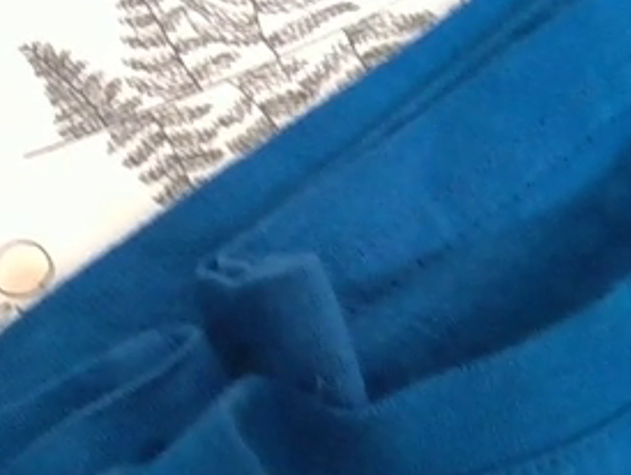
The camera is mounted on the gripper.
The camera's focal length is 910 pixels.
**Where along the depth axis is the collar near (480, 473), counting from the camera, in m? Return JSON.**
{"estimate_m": 0.114}

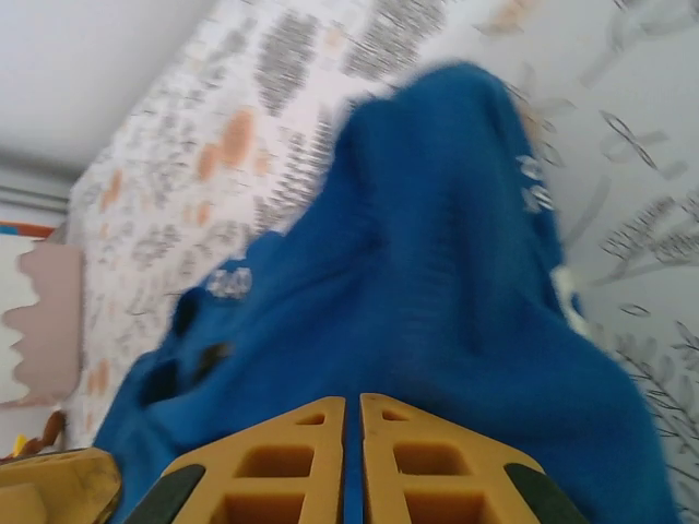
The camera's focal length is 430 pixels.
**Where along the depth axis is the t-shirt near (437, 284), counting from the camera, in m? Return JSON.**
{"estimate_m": 0.085}

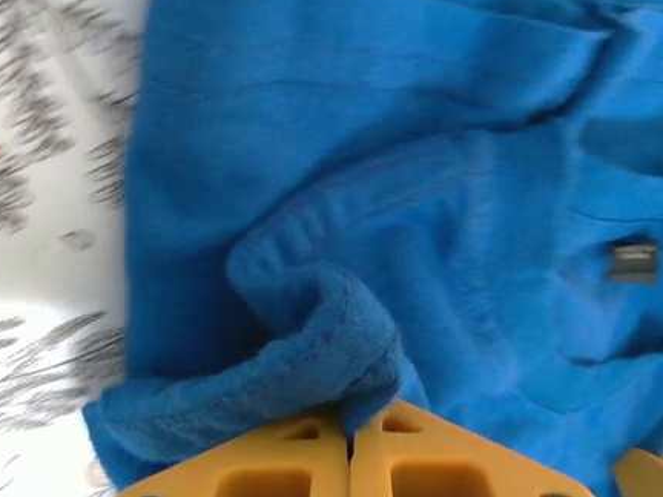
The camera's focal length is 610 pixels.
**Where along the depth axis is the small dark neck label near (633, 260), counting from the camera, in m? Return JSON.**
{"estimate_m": 0.177}

